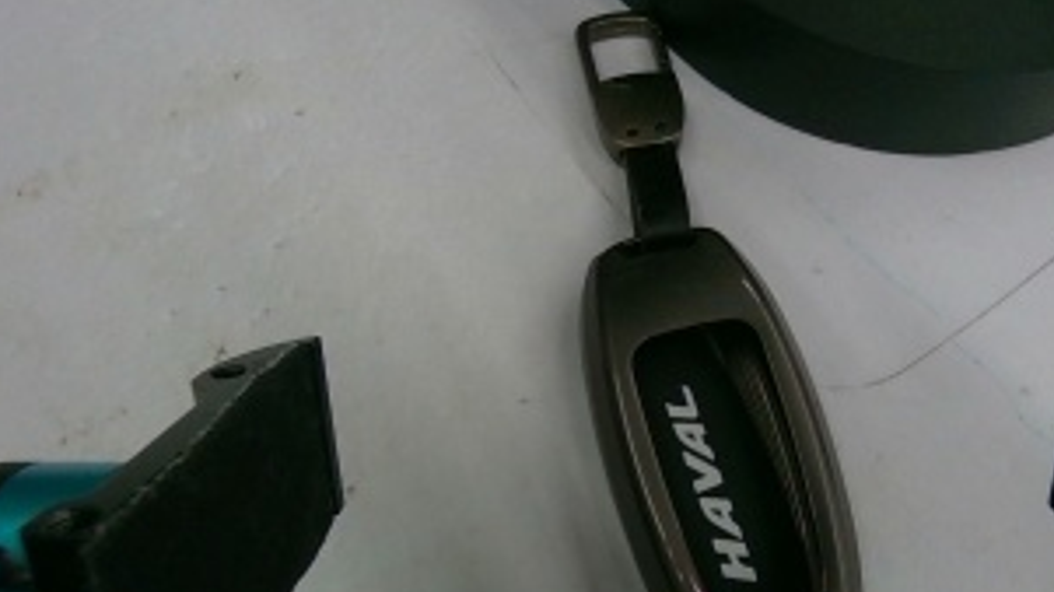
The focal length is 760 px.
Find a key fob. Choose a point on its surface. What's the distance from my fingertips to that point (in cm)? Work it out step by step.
Where the fingertips would meet: pixel (672, 379), depth: about 11.2 cm
Key fob: pixel (712, 436), depth: about 13.8 cm
Ahead = object depth - fingertip depth = 13.8 - 11.2 = 2.6 cm
Right of the fingertips: about 0.9 cm
Down from the fingertips: about 1.2 cm
Straight-line distance = sqrt(ahead^2 + right^2 + down^2) = sqrt(2.6^2 + 0.9^2 + 1.2^2) = 3.0 cm
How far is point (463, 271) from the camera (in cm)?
16.6
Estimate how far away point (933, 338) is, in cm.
16.2
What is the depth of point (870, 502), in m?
0.149
